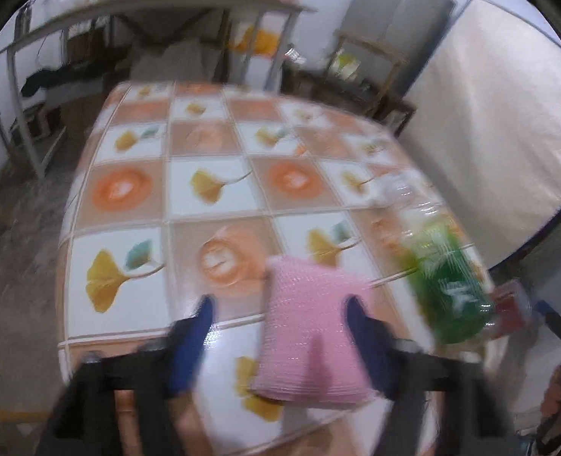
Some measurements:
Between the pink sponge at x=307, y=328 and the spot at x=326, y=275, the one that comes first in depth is the pink sponge at x=307, y=328.
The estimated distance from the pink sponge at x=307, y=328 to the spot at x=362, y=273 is 0.10 m.
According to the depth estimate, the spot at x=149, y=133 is 0.26 m from the camera.
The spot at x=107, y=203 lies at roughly 0.18 m from the camera.
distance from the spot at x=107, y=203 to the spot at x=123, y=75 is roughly 1.01 m
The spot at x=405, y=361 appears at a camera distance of 0.06 m.
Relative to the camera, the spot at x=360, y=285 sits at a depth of 0.18 m.
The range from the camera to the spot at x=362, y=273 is 0.22 m.
